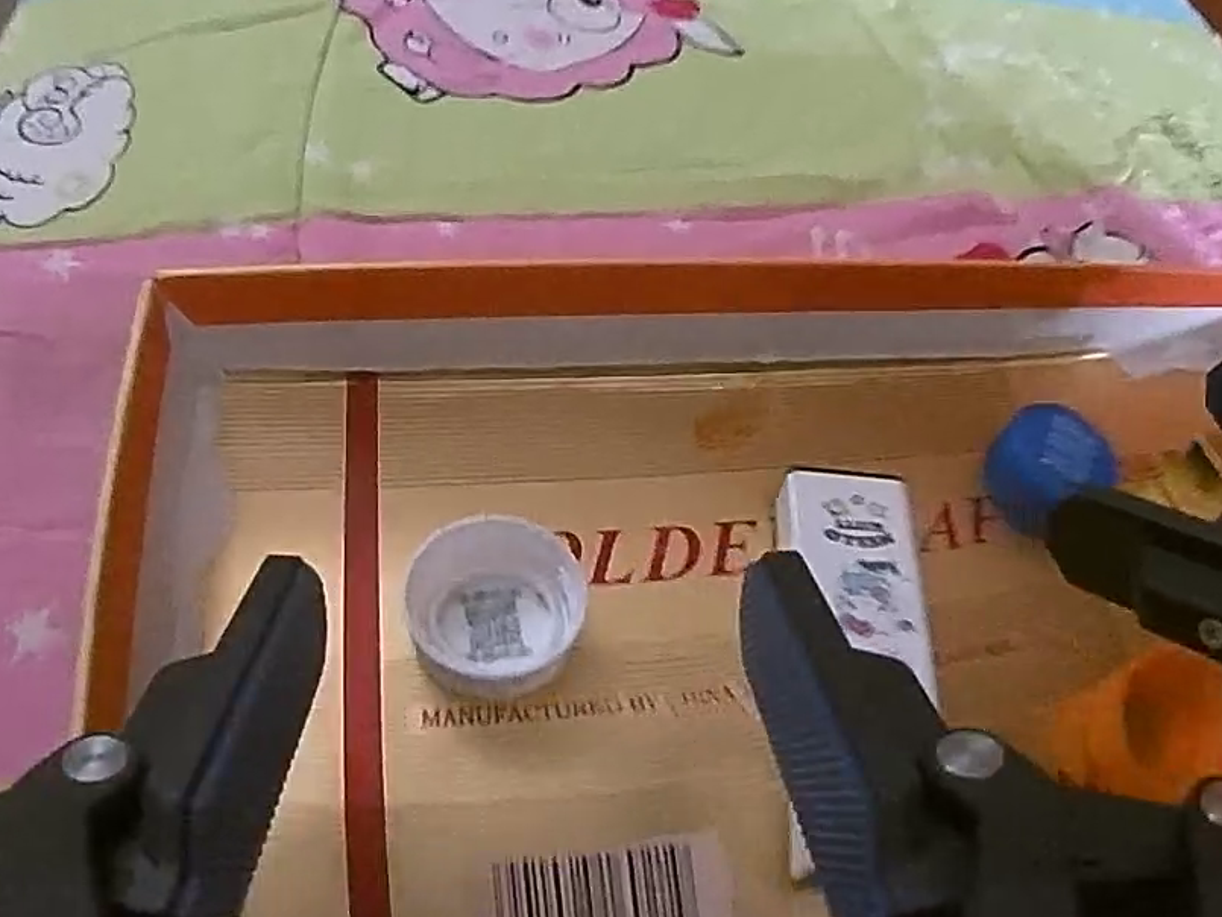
### A scan reads the image's pixels row by row starting from the top. Which does it reach first, the blue cap at (x=1045, y=451) or the white cap at (x=495, y=615)?
The blue cap

### Which direction, as seen by the camera, would carry the white cap at (x=495, y=615) away from the blue cap at (x=1045, y=451) rather than toward it: right or left?
Left

### If I drag the white cap at (x=495, y=615) straight away from the blue cap at (x=1045, y=451), which way does it move in the image, left or right?
Left

### Which has less clearance from the photo's top edge, the white cap at (x=495, y=615) or the blue cap at (x=1045, y=451)?
The blue cap

